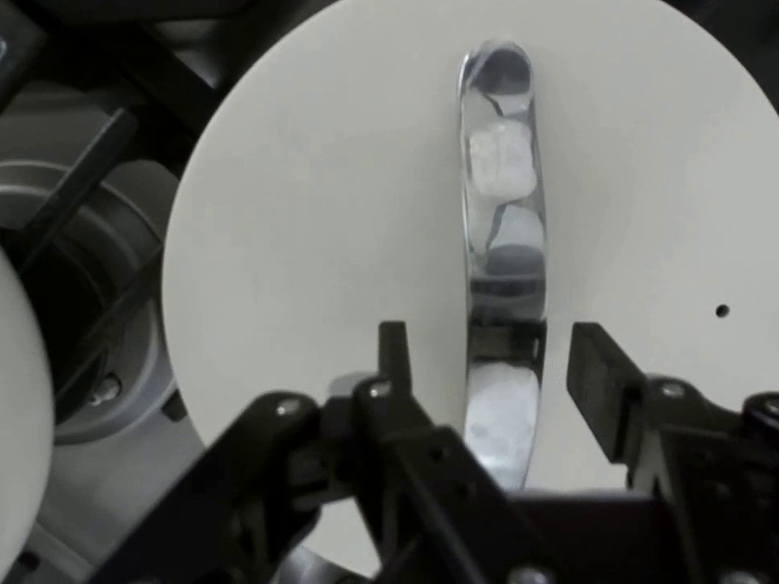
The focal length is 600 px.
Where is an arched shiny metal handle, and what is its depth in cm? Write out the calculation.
Location: (505, 221)
Edge pixels: (466, 265), (545, 264)
Apparent size = √((545 - 466)² + (265 - 264)²) = 79 px
Real size ≈ 2.1 cm
Depth = focal length · real size / apparent size = 600 · 2.1 / 79 = 15.9 cm
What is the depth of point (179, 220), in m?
0.174
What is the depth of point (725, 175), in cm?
16.7
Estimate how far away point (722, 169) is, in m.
0.167
